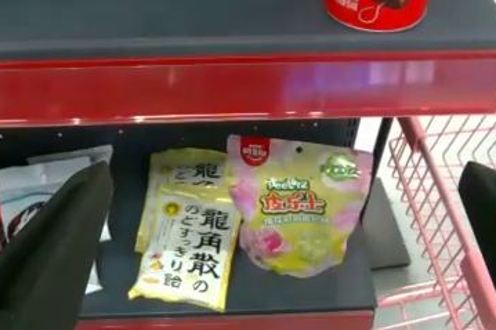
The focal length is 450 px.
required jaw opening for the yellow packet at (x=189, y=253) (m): 0.119
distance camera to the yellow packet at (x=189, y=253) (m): 0.631
